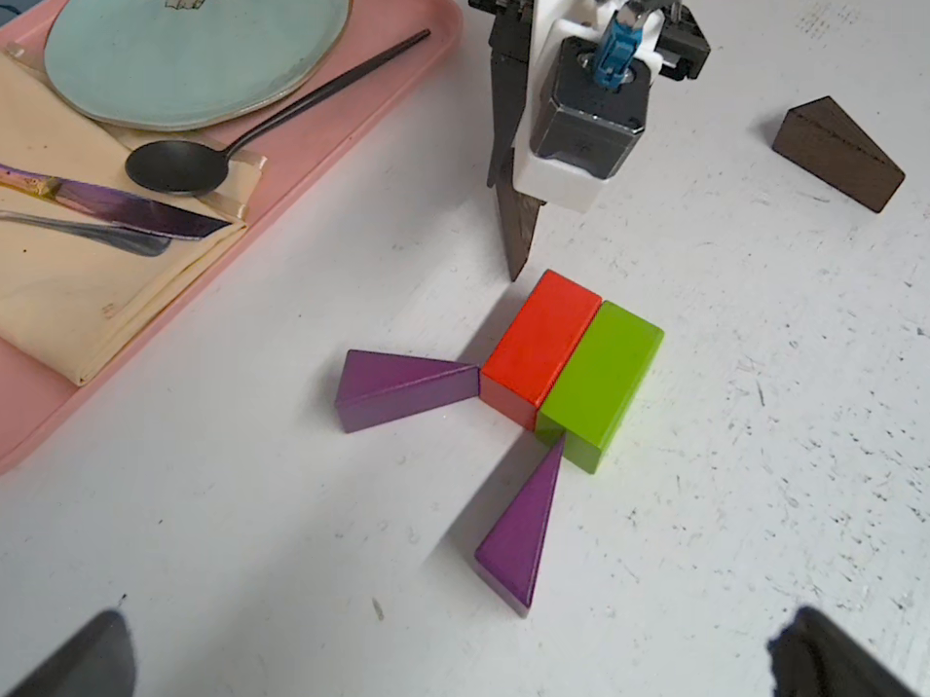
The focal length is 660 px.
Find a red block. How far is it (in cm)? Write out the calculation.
Position in the image: (524, 367)
Endpoints: (500, 412), (571, 281)
Span in the image = sqrt((571 - 500)**2 + (412 - 281)**2) = 149 px
Physical span ~ 6.4 cm
Distance = focal length * physical span / span in the image = 660 * 6.4 / 149 = 28.3 cm
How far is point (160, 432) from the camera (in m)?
0.306
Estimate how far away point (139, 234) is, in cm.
35.8
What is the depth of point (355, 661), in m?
0.252
